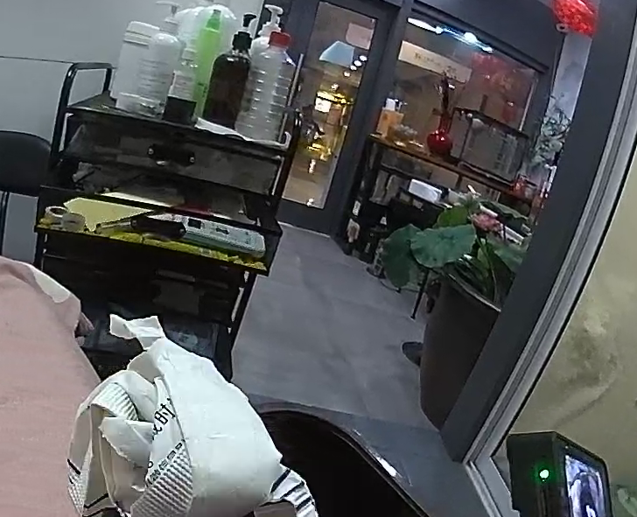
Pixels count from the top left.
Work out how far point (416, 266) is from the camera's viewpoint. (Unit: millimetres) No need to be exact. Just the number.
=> 2154
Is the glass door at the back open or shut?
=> It looks shut
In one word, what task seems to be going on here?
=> Tidying
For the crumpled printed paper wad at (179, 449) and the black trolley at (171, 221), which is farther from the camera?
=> black trolley
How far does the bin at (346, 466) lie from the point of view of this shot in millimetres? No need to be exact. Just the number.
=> 438
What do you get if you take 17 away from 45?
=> Twenty-eight
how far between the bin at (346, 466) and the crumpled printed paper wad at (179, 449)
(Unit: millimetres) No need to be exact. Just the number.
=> 375
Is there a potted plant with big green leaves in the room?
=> Yes, a plant with big green leaves stands in a large dark pot.
